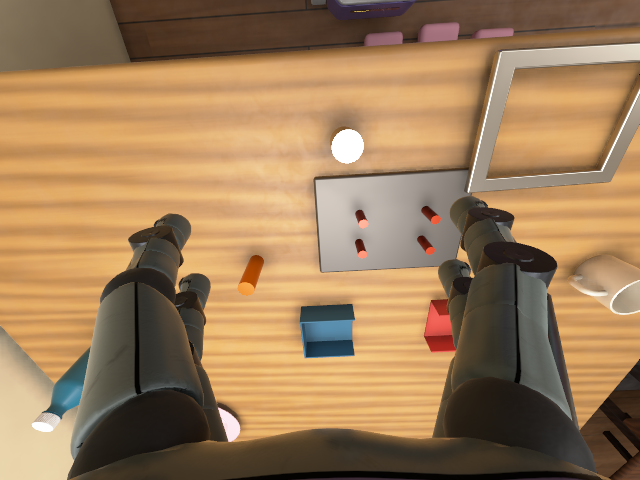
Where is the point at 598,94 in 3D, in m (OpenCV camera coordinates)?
(0.427, -0.223, 0.382)

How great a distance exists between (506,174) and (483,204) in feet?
1.372

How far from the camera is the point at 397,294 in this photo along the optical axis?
0.566 metres

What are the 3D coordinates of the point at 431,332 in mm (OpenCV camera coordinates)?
(277, 230, 619)

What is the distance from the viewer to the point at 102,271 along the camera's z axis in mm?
529

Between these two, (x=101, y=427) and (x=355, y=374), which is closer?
(x=101, y=427)

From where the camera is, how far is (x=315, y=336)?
62.2cm

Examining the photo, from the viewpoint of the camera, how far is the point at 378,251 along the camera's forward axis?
0.494 meters

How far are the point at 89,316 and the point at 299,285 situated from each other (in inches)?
20.01

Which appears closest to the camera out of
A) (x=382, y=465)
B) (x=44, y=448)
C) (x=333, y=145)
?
(x=382, y=465)

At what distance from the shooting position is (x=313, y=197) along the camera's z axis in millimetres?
455

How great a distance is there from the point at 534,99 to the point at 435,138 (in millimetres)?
152

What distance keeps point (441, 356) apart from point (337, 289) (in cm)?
36.9

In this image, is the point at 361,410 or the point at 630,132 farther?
the point at 361,410

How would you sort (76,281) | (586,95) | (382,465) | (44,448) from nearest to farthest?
1. (382,465)
2. (586,95)
3. (76,281)
4. (44,448)

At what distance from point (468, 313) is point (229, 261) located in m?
0.512

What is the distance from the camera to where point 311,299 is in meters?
0.571

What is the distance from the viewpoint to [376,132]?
404mm

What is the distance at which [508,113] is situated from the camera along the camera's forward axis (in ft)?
1.289

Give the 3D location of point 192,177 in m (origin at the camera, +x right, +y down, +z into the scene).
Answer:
(-0.223, -0.109, 0.436)

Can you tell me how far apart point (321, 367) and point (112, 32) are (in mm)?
1516

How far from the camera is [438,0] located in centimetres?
102.6

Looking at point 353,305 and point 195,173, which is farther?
point 353,305
